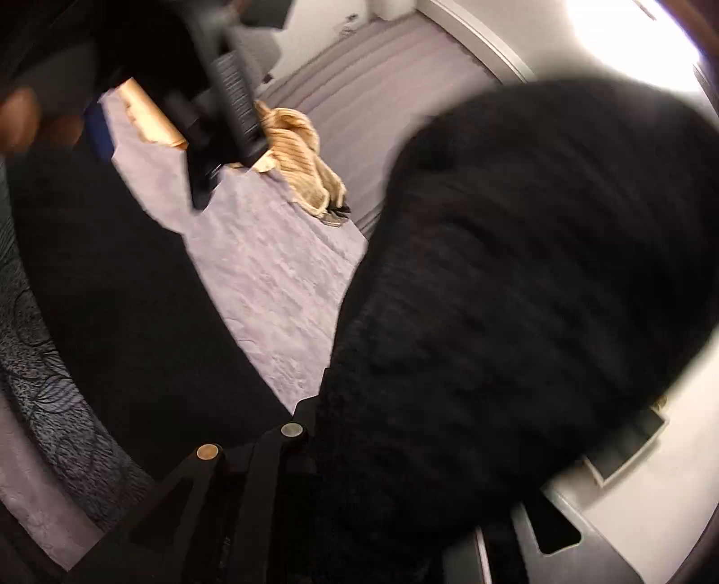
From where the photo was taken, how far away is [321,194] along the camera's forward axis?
95.9 cm

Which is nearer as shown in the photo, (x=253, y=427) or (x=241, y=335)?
(x=253, y=427)

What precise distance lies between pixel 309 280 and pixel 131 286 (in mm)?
343

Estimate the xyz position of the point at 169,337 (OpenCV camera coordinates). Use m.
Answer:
(-0.141, 0.022, 0.181)

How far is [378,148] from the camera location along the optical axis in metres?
1.756

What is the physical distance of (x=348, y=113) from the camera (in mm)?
1685

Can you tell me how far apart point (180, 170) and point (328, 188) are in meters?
0.733

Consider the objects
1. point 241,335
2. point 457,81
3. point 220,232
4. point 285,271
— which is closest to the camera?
point 241,335

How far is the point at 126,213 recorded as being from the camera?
201 millimetres

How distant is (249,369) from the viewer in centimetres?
23.6

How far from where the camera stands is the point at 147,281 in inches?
7.40

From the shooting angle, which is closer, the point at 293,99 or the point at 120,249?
the point at 120,249

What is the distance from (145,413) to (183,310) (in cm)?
10.4

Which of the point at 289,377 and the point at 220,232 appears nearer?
the point at 289,377

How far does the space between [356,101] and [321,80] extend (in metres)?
0.354

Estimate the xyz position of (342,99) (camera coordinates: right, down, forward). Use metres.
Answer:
(-0.073, -1.562, 1.653)

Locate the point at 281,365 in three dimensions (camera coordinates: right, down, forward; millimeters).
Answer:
(-73, 60, 280)

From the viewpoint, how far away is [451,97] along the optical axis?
62.06 inches

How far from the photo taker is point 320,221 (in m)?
0.980

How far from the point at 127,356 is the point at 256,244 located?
1.039 feet

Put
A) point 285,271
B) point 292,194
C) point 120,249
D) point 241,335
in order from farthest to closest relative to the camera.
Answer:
point 292,194 > point 285,271 > point 241,335 > point 120,249

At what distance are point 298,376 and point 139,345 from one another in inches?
6.81

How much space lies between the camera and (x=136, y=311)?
0.539 feet
